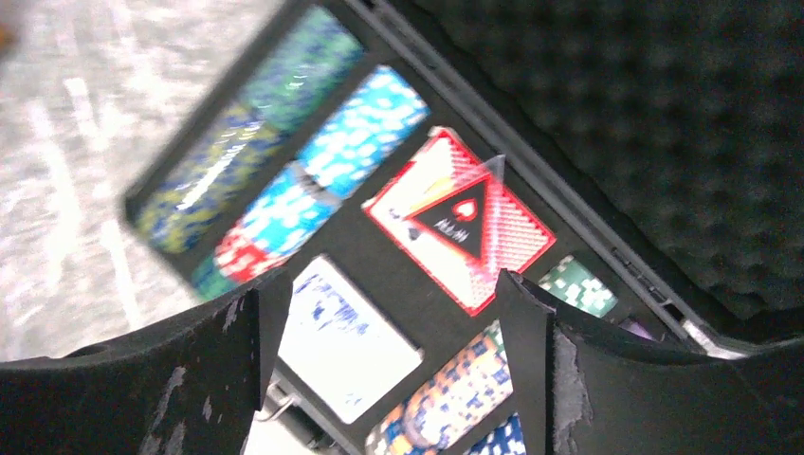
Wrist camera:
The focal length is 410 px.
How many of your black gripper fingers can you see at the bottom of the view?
Two fingers
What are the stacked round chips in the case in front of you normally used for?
They are normally used for placing and keeping track of bets in games like poker.
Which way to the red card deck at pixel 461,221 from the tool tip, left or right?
right
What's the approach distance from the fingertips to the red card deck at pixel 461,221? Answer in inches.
2.7 inches
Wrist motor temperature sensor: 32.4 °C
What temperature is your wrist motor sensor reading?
32.4 °C
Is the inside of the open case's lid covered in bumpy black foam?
Yes, the lid is lined with bumpy black foam.
